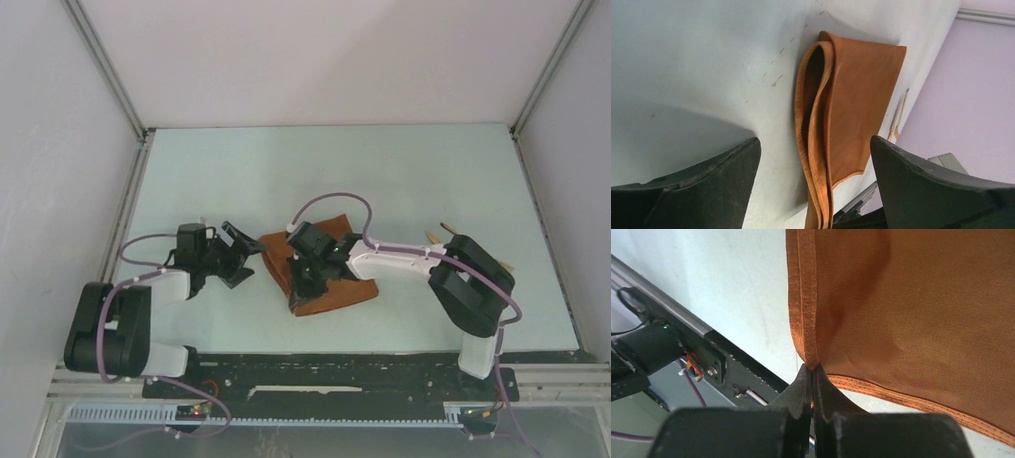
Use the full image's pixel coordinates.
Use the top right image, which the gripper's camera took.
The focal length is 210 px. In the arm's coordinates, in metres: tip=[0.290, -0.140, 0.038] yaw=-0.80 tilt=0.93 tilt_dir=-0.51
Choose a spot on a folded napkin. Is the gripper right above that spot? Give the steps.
Folded napkin: at (854, 90)
Where the gripper would land: (779, 122)
Offset right in the picture ≈ 0.115 m
Offset up in the picture ≈ -0.022 m, ignoring height (the point only appears above the landing spot because of the viewpoint)
Picture right, in the arm's axes = (cos(yaw), sin(yaw)) = (cos(-0.80), sin(-0.80)) = (0.697, -0.717)
Picture up, in the arm's axes = (-sin(yaw), cos(yaw)) = (0.717, 0.697)
Move = offset right × picture right + offset up × picture up = 0.115 × (0.697, -0.717) + (-0.022) × (0.717, 0.697) = (0.064, -0.098) m
Target = tip + move = (0.290, -0.140) + (0.064, -0.098) = (0.354, -0.238) m
Distance to move = √(0.064² + (-0.098)²) = 0.117 m
Lined up (within 0.02 m)? 0.117 ≥ 0.02, so no
